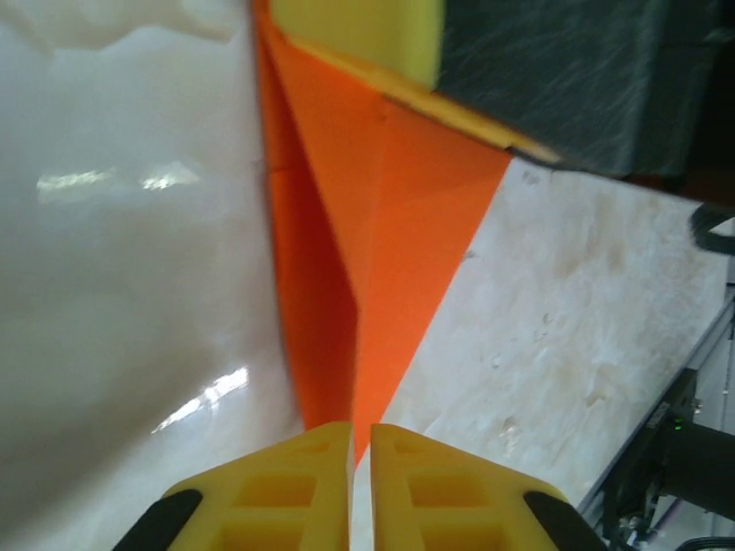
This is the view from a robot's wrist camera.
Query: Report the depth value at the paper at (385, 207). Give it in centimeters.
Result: 14
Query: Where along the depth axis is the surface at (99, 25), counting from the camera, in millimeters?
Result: 82
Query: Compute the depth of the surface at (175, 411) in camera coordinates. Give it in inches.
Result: 4
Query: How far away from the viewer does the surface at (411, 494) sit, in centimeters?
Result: 7
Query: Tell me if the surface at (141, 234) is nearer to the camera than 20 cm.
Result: Yes
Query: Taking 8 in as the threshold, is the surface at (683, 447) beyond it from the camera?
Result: Yes
